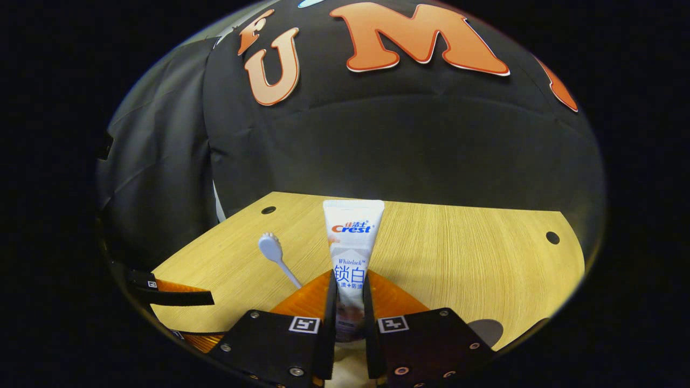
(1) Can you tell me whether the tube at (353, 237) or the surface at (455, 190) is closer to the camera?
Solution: tube at (353, 237)
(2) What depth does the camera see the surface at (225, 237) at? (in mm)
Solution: 410
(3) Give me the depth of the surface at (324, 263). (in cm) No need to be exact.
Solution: 30
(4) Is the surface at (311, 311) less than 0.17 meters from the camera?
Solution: yep
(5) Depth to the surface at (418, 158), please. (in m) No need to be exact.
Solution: 0.37
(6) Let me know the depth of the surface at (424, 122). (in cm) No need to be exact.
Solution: 31
